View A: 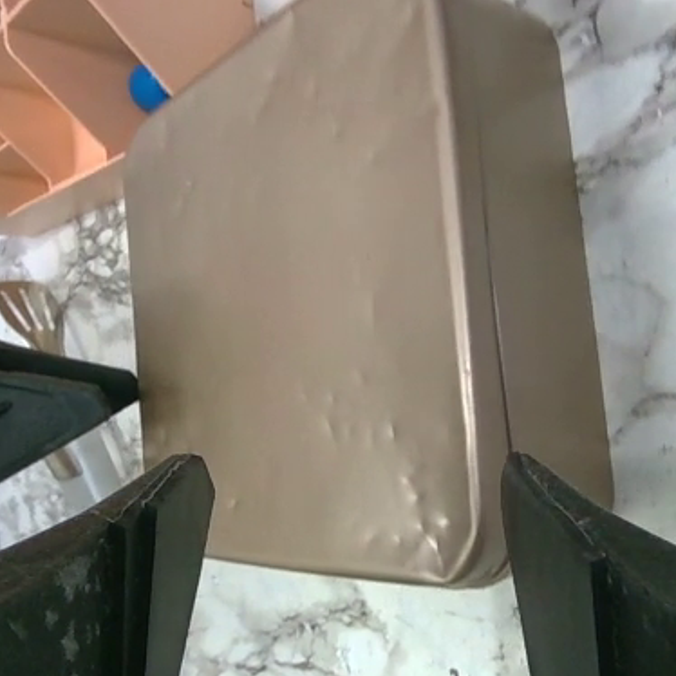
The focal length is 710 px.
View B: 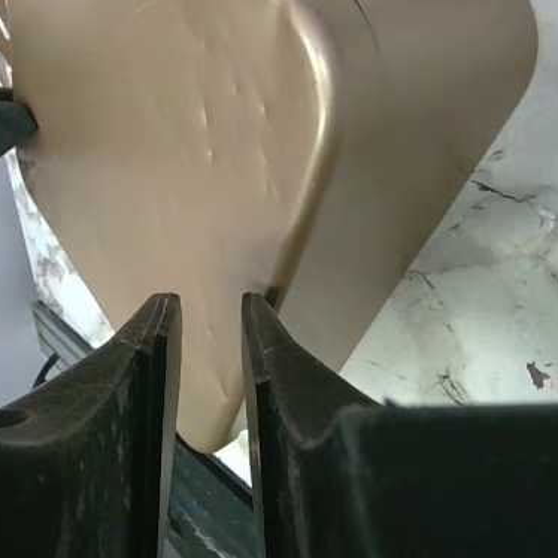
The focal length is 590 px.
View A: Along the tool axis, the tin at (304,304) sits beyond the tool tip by 87 millimeters.
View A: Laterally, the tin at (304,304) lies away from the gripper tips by 19 millimeters left.
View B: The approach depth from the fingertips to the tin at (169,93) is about 47 millimeters.
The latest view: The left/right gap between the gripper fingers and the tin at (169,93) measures 11 millimeters left.
